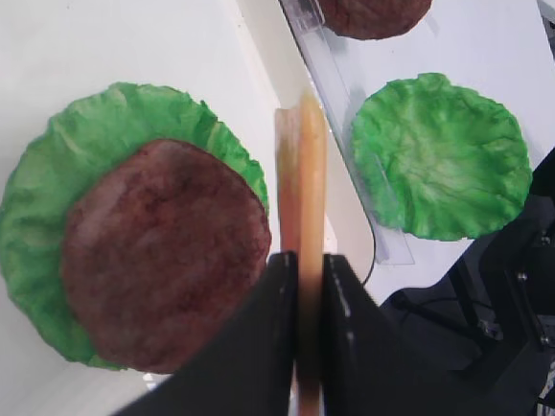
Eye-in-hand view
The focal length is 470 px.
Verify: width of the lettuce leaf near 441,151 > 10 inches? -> No.
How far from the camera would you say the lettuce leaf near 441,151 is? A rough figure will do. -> The lettuce leaf near 441,151 sits about 12 inches away.
